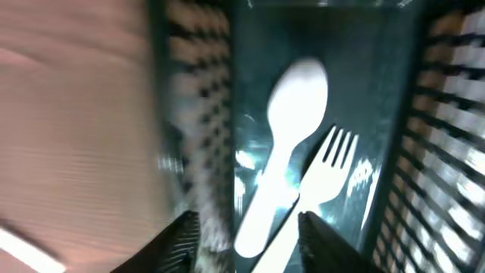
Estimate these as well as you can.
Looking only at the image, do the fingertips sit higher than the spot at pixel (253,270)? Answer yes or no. Yes.
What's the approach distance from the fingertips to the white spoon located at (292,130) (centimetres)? 7.9
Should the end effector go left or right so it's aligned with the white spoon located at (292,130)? right
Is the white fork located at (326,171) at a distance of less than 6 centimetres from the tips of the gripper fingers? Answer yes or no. No.
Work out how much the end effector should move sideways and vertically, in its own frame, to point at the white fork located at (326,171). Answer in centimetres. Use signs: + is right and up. (5.9, -2.5)
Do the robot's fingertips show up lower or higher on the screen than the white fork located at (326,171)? Lower.
